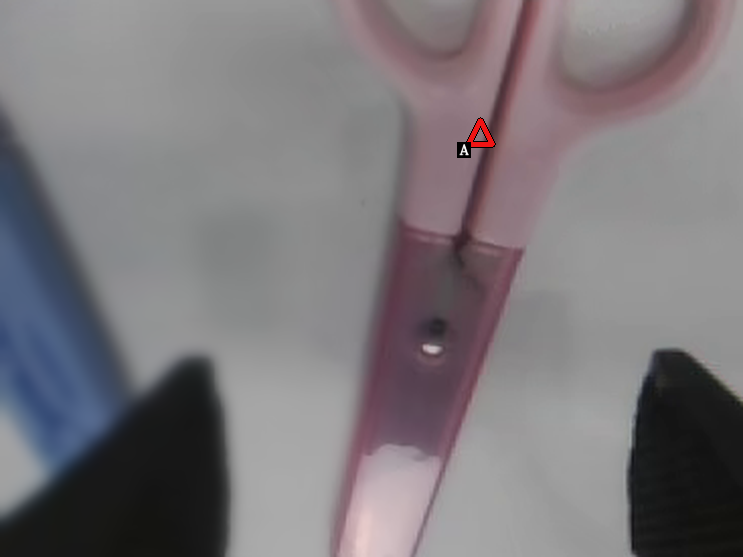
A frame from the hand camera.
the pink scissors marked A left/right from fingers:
0.8 cm to the right
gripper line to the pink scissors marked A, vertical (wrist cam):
2.3 cm up
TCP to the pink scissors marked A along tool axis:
2.4 cm
